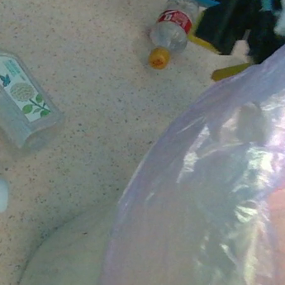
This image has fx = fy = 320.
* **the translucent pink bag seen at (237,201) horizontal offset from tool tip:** 0.027 meters to the right.
